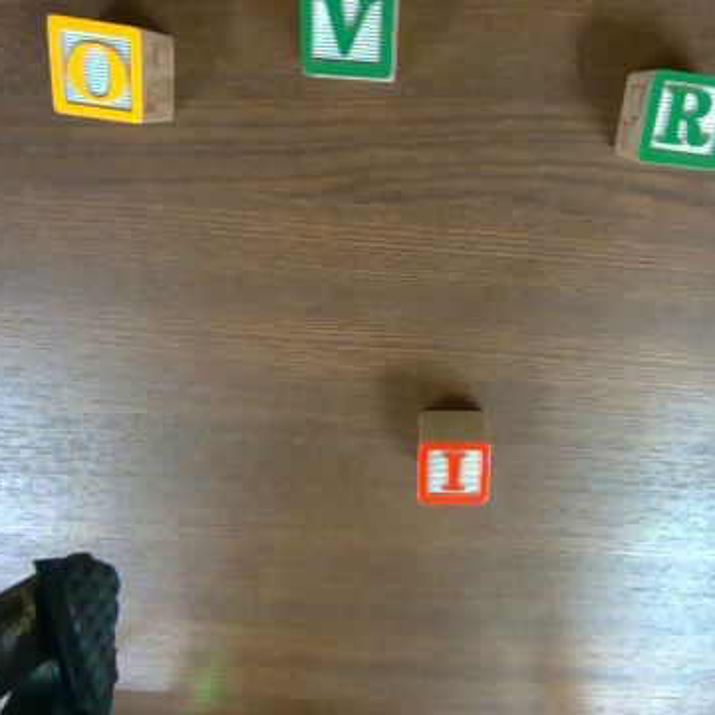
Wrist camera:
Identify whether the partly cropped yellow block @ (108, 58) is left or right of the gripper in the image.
Left

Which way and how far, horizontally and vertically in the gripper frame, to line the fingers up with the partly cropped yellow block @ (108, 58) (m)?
Left 0.108 meters, up 0.068 meters

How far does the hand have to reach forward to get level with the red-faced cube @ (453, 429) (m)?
0.165 meters

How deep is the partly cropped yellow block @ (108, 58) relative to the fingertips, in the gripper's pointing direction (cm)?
16.3 centimeters

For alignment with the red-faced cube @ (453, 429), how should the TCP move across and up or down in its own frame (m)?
Right 0.009 meters, down 0.078 meters

